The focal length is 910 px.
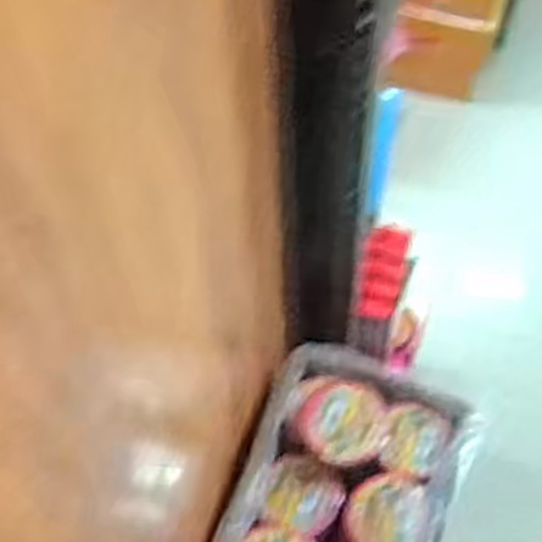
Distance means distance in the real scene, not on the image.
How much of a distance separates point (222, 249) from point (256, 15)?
175 millimetres

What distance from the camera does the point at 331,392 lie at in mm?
994

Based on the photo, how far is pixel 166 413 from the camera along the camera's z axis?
2.246 ft

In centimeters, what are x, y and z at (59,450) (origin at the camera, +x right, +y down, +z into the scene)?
(-11.5, 9.8, 50.6)

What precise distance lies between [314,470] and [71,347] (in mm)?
590

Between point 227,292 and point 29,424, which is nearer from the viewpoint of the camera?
point 29,424

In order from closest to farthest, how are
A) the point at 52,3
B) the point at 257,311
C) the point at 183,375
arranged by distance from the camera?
the point at 52,3
the point at 183,375
the point at 257,311

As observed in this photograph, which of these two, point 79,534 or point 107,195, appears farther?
point 79,534

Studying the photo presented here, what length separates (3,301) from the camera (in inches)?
16.08

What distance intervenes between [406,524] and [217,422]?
24.0 cm

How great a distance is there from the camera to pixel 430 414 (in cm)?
99.6

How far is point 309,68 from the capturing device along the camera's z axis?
0.790 metres

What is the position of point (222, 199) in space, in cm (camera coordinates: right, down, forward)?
(-3.4, -5.1, 68.2)

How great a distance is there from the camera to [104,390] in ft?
1.805

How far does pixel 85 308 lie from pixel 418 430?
59.9 centimetres

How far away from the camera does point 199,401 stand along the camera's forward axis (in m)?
0.769

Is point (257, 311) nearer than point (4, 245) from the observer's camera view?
No

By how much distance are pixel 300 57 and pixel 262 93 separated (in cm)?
7.5

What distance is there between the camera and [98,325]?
0.516 metres

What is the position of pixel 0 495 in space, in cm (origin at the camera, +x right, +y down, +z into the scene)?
(-13.1, 10.9, 45.1)

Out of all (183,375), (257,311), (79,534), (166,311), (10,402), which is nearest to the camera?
(10,402)

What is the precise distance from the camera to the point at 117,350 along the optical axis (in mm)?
552

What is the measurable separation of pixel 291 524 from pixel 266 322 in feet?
0.692
